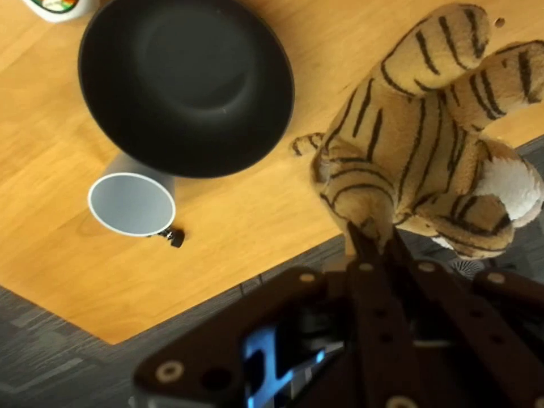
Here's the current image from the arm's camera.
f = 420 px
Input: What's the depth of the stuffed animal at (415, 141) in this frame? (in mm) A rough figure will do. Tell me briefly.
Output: Somewhere near 165 mm.
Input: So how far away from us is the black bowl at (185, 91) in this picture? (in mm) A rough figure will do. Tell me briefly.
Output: It's roughly 411 mm from the lens.
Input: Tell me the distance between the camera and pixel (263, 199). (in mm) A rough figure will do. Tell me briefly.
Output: Estimated at 511 mm.
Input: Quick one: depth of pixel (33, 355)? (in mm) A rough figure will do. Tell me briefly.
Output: 2190 mm from the camera.
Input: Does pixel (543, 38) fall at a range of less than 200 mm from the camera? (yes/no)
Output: no
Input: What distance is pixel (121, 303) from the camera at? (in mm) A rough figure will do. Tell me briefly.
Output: About 638 mm.
